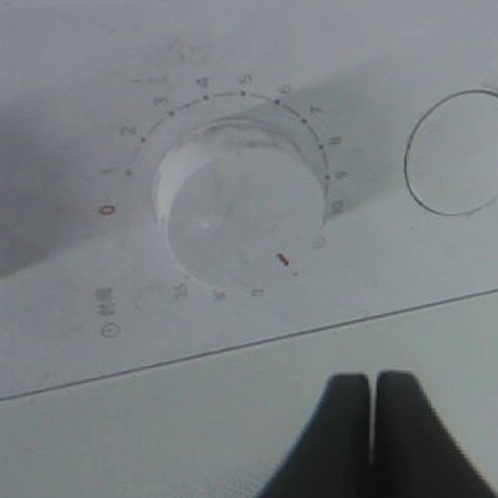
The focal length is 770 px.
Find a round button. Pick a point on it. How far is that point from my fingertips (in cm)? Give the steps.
Where the fingertips would meet: pixel (365, 431), depth ≈ 12.0 cm
Round button: pixel (466, 143), depth ≈ 20.4 cm
Ahead = object depth - fingertip depth = 20.4 - 12.0 = 8.4 cm
Right of the fingertips ≈ 2.7 cm
Down from the fingertips ≈ -5.4 cm
Total distance = √(ahead² + right² + down²) = √(8.4² + 2.7² + (-5.4)²) = 10.3 cm
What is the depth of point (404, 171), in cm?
20.1
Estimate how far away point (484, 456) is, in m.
0.261
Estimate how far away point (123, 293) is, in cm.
18.7
